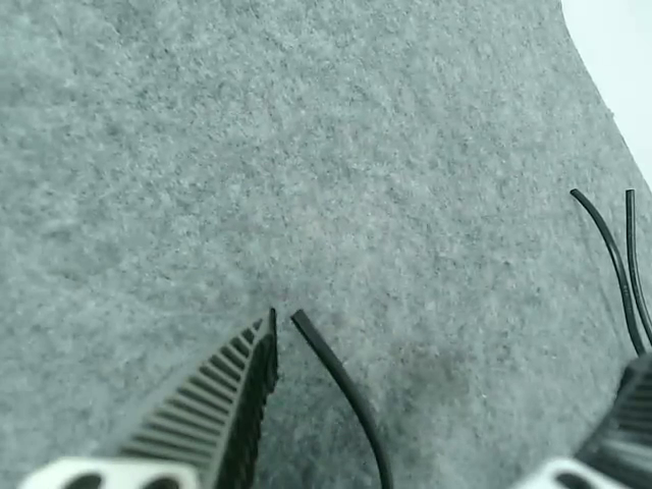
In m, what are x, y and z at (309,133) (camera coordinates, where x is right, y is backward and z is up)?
(-0.006, -0.195, 0.048)

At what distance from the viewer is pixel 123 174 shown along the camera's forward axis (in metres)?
0.15

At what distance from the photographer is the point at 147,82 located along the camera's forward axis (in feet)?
0.53

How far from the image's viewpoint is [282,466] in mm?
157

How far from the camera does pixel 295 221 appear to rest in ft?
0.60

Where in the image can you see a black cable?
(341, 383)

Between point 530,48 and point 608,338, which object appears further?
point 530,48

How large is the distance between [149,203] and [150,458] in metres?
0.10

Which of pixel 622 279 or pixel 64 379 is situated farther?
pixel 622 279

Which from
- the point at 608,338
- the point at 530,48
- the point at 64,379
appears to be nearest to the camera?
the point at 64,379

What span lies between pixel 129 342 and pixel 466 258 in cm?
16.3

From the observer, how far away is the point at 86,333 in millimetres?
135

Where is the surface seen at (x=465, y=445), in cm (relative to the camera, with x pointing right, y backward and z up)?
(6.2, -20.4, -8.8)

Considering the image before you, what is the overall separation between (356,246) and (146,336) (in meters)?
0.09

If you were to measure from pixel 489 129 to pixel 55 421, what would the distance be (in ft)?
0.84

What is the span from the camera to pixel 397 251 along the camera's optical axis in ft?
0.69

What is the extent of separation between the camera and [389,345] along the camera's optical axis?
194 millimetres

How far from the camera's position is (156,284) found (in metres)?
0.15
